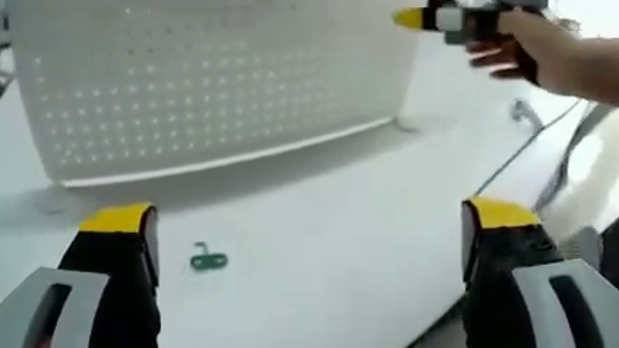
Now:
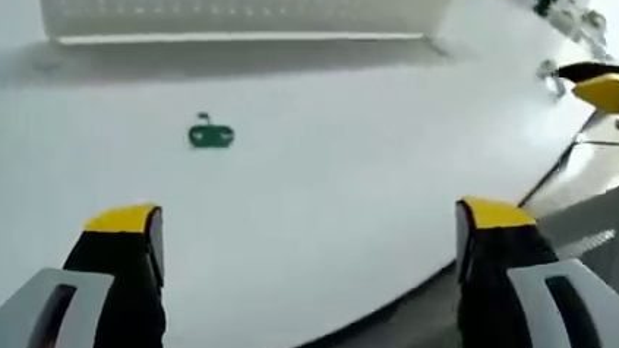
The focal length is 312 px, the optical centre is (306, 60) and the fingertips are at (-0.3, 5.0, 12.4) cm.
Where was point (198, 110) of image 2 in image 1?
[195, 240]
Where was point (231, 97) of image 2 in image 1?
[222, 222]
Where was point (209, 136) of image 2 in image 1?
[207, 262]
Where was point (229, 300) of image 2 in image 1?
out of view
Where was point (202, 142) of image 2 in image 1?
[202, 266]
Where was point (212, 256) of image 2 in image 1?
out of view
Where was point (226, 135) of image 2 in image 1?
[220, 259]
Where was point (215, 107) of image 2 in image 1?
[209, 235]
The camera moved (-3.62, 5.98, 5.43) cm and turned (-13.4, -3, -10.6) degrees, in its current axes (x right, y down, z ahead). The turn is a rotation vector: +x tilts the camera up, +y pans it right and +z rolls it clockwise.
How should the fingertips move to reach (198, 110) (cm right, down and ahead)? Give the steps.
Same point in image 1: (195, 240)
Lens distortion: too large to triangulate
Depth by eye ≈ 31.7 cm
Right of the camera ≈ -11.6 cm
Down from the camera ≈ 5.3 cm
From the fingertips = (right, down, depth) − fingertips = (-11.6, 5.3, 31.7) − (-0.3, 5.0, 12.4) = (-11.3, 0.3, 19.3) cm
If I closed now, would that point be between the fingertips? no
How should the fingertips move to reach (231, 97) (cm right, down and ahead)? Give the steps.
Same point in image 1: (222, 222)
Lens distortion: too large to triangulate
Depth by eye ≈ 34.8 cm
Right of the camera ≈ -8.5 cm
Down from the camera ≈ 4.2 cm
From the fingertips = (right, down, depth) − fingertips = (-8.5, 4.2, 34.8) − (-0.3, 5.0, 12.4) = (-8.2, -0.8, 22.4) cm
If I closed now, would that point be between the fingertips? no
